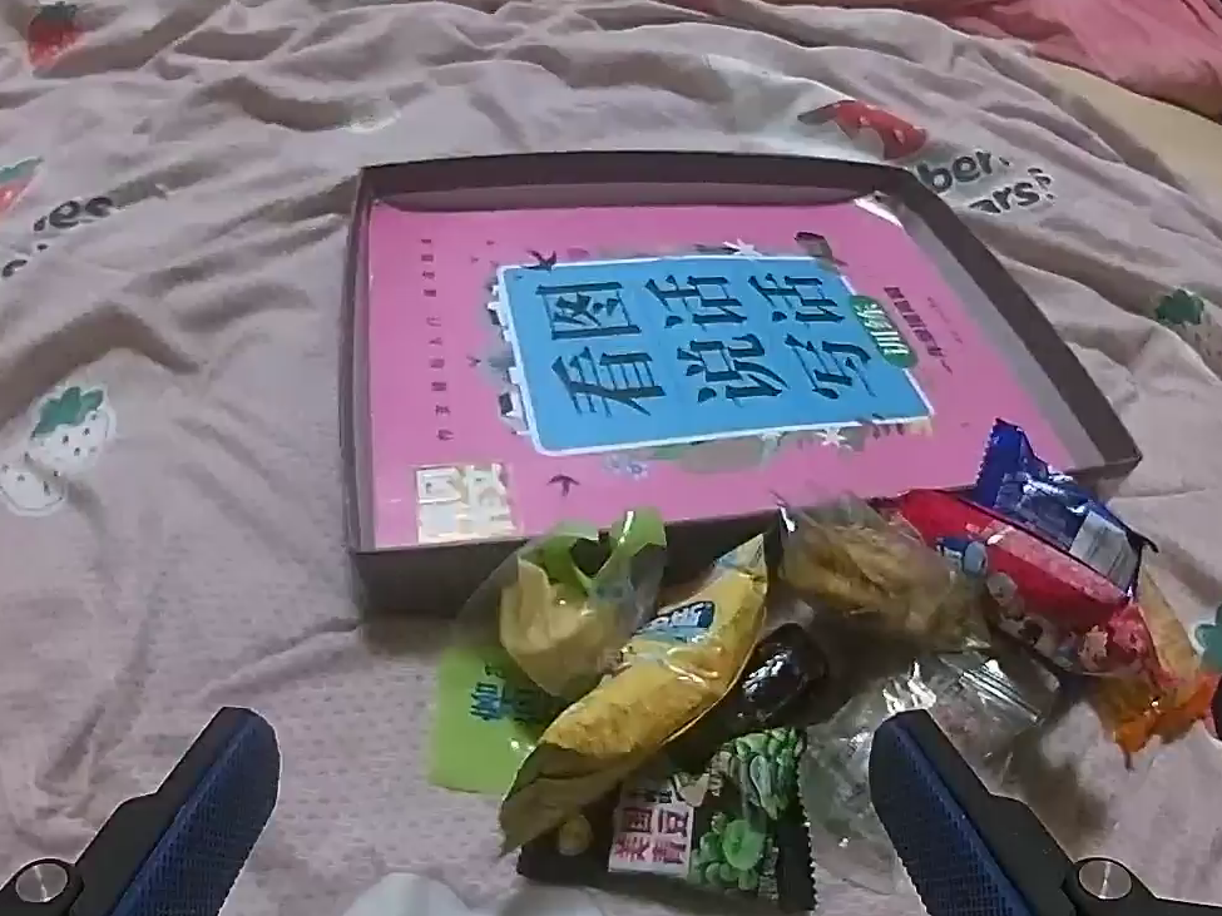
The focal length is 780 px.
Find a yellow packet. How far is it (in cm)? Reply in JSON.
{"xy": [697, 642], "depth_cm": 19.5}
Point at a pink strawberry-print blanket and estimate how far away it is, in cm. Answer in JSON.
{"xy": [15, 484], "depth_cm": 23.9}
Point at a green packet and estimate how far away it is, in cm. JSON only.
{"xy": [718, 823], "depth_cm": 17.9}
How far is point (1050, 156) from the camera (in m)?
0.467
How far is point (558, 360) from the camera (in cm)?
30.2
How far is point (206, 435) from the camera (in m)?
0.263
